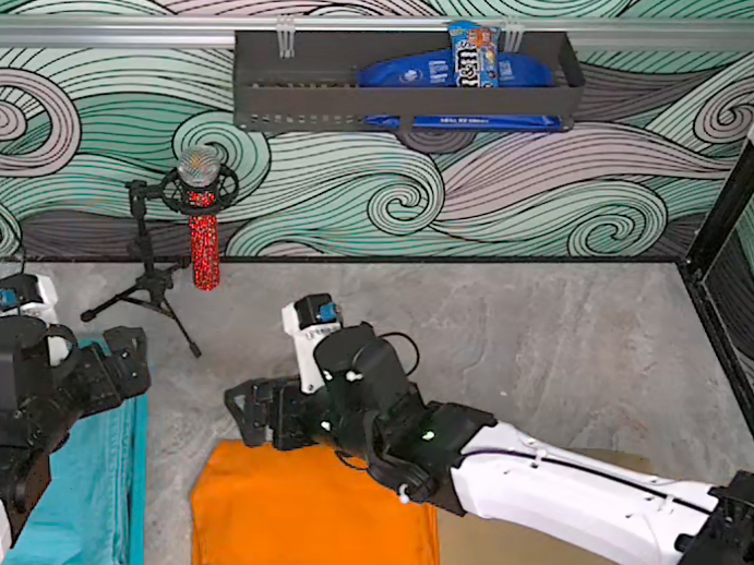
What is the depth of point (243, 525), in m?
0.925
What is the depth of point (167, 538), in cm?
94.3
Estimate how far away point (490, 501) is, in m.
0.591
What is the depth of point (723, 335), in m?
1.210
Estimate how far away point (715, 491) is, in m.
0.502
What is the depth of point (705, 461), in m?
1.011
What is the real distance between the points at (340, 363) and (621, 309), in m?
0.703
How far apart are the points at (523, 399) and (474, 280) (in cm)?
22.6
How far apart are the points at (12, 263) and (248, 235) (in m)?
0.383
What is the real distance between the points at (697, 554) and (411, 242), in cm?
82.1
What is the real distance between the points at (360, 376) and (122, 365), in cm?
23.6
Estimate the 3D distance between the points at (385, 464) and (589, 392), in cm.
55.4
